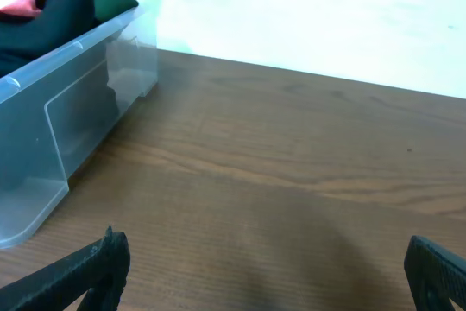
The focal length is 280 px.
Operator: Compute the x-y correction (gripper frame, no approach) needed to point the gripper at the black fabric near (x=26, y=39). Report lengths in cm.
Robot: 20.5 cm left, then 6.2 cm up
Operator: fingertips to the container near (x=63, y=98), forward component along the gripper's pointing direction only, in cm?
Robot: roughly 18.7 cm
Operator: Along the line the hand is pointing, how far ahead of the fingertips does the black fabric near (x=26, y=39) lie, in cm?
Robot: roughly 18.1 cm
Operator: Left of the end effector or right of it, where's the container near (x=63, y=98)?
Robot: left
